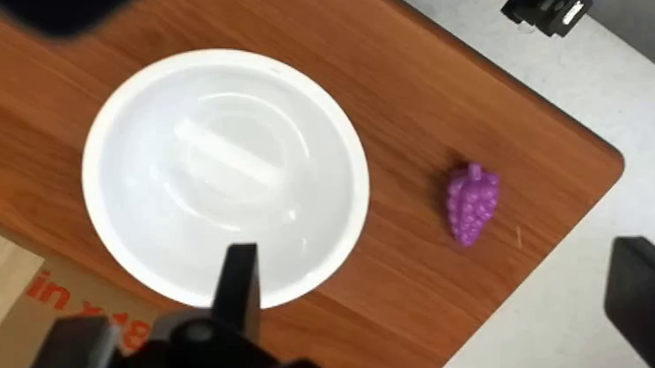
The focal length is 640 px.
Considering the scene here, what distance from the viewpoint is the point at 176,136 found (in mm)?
526

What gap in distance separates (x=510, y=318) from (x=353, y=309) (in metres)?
1.051

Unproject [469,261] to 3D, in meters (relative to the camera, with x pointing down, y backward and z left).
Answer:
(0.069, -0.577, -0.127)

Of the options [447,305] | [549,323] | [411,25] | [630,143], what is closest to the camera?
[411,25]

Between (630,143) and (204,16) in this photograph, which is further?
(630,143)

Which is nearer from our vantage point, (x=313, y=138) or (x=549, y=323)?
(x=313, y=138)

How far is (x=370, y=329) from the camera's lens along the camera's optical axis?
615 mm

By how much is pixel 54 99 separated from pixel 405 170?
0.297 meters

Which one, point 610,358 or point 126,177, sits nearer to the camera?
point 126,177

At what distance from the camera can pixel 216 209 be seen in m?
0.553

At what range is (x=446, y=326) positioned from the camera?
1.997ft

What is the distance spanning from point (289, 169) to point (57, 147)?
0.201 metres

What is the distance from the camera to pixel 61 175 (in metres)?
0.563

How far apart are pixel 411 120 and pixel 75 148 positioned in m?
0.286

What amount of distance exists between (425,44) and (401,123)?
0.217ft

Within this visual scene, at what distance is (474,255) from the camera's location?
22.60 inches

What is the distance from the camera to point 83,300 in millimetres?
605

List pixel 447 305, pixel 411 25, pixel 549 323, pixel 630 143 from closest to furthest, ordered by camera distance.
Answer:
pixel 411 25 < pixel 447 305 < pixel 630 143 < pixel 549 323

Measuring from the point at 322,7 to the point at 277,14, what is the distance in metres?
0.035

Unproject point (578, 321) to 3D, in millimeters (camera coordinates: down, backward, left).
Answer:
(332, -1550, -604)

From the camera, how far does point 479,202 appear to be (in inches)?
20.35

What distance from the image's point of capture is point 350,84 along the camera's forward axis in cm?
51.5

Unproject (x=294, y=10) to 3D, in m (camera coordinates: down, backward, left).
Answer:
(-0.132, -0.494, 0.025)
